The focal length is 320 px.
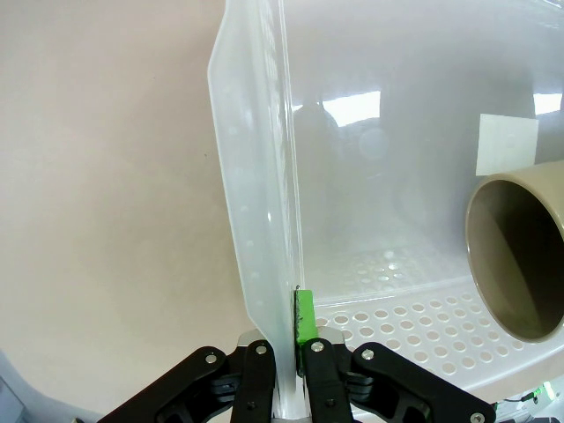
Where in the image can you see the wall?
[256,212]

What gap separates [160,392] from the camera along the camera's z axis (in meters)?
0.08

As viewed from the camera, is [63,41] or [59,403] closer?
[63,41]

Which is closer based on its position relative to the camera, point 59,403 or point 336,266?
point 336,266

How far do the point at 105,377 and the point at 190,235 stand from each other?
22.3cm

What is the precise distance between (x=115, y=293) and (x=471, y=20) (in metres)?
0.35

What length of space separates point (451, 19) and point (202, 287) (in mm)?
274

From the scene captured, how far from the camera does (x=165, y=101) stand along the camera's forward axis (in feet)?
0.63

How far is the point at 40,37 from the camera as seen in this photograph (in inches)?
6.48

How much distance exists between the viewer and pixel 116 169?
20.7 cm

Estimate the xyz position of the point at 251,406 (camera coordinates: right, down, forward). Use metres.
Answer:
(-0.007, 0.054, 0.081)

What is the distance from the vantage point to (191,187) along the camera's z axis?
21.5 centimetres

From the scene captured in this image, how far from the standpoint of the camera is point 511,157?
20.0cm

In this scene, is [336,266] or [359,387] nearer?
[359,387]

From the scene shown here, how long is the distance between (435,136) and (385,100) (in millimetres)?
44

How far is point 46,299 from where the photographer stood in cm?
25.3

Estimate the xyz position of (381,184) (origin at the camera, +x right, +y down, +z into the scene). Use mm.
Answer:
(71, -23, 205)

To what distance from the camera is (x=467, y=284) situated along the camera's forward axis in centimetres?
21.6
